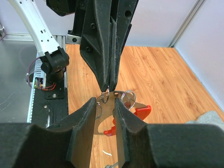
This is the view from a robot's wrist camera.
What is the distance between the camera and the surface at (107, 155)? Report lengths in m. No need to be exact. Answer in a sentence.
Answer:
The surface at (107, 155) lies at roughly 0.43 meters from the camera.
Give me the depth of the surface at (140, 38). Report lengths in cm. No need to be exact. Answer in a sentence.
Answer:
Seen from the camera, the surface at (140, 38) lies at a depth of 87 centimeters.
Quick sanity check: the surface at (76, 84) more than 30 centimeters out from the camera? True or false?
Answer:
True
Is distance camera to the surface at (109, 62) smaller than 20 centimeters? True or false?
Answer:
True
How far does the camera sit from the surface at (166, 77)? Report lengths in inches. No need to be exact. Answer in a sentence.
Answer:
The surface at (166, 77) has a depth from the camera of 28 inches.
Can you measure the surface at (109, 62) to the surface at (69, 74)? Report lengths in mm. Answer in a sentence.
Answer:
Taking depth into account, the surface at (109, 62) and the surface at (69, 74) are 495 millimeters apart.
